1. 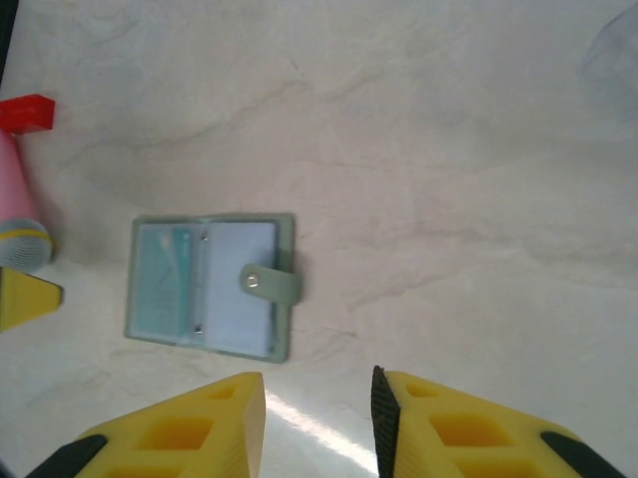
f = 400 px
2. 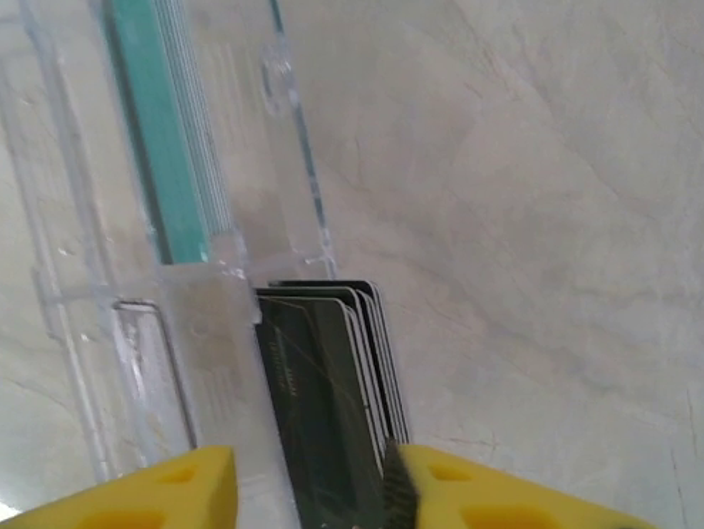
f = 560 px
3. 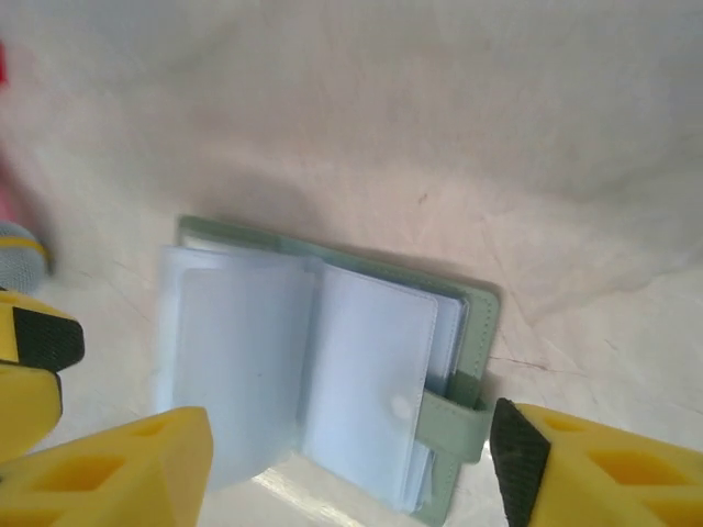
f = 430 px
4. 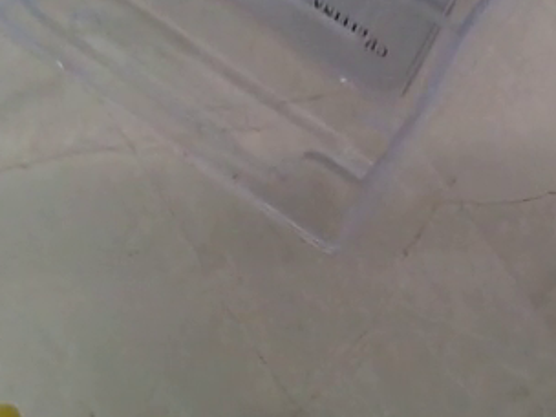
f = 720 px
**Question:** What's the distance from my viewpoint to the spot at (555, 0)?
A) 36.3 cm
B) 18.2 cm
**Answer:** B

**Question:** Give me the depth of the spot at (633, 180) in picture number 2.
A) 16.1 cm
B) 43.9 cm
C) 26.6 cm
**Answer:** C

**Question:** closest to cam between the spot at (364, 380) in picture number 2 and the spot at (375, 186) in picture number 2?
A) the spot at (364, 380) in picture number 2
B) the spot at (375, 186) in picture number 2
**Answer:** A

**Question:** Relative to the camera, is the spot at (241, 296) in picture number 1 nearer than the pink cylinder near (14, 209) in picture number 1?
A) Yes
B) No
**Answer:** A

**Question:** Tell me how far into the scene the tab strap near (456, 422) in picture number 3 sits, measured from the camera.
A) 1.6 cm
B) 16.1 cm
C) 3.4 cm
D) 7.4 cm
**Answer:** B

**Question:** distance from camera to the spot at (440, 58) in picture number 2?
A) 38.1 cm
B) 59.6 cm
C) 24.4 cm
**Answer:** C

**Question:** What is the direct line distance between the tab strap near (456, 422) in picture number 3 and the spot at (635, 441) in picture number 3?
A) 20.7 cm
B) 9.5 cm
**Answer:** B

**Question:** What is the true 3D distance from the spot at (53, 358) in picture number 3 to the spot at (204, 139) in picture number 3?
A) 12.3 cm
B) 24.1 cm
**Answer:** A

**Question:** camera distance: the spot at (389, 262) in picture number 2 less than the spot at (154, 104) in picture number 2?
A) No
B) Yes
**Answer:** A

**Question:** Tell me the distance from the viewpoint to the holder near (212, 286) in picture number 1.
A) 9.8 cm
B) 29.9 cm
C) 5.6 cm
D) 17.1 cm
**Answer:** B

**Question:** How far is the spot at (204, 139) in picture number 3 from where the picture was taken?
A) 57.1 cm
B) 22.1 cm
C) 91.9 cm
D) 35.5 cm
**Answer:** B

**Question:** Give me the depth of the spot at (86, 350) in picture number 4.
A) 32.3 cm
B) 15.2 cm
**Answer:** B

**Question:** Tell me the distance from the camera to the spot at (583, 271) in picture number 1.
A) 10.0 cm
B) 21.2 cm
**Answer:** B

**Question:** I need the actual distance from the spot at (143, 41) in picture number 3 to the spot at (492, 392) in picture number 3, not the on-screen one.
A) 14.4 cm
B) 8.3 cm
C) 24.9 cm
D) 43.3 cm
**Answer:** C

